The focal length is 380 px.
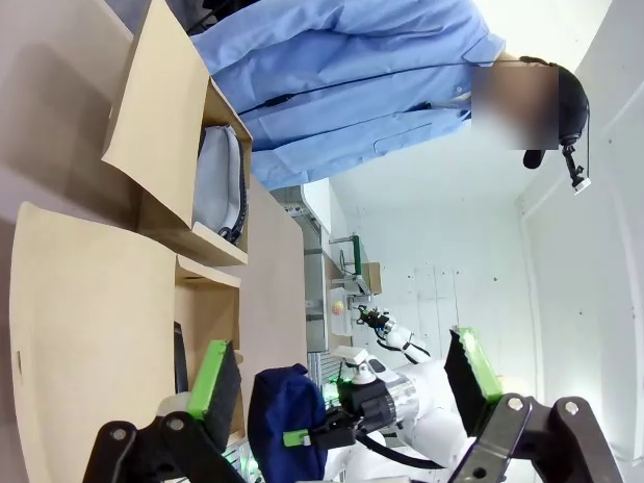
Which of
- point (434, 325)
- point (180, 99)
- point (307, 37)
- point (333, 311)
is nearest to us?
point (180, 99)

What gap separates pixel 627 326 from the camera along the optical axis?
6.284ft

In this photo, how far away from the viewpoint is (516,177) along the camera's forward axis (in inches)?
136.70

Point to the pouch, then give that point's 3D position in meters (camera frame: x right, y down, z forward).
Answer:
[281,409], at (-0.057, 0.234, 0.489)

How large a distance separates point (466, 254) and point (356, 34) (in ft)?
11.240

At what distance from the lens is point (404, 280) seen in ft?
12.472

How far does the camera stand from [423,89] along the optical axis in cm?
72.7

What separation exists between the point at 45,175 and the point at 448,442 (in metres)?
0.685

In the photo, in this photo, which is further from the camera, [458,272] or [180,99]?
[458,272]

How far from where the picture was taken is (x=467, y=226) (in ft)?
12.592

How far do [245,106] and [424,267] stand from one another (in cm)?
330.5

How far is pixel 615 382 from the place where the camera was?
195.6 cm

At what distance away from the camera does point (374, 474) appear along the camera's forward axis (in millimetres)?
854

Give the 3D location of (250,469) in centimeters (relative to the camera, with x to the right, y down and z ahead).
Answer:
(-20.3, 64.0, 91.2)

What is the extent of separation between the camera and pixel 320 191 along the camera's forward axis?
1762mm

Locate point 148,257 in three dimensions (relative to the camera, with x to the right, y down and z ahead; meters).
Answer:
(-0.171, 0.015, 0.344)

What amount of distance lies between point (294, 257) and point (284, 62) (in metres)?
0.625

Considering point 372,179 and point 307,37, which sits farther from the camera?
point 372,179
